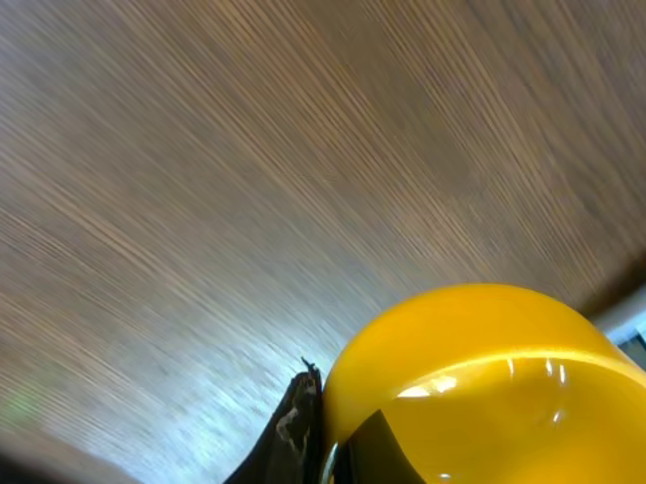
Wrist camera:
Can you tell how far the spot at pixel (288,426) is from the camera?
6.9 centimeters
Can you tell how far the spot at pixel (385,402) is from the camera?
7.3 centimeters
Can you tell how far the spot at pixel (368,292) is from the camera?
21.4 centimeters
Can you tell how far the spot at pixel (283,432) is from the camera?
6.7 centimeters
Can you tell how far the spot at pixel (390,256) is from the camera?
20.8 centimeters
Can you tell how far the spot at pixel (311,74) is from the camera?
17.1 centimeters
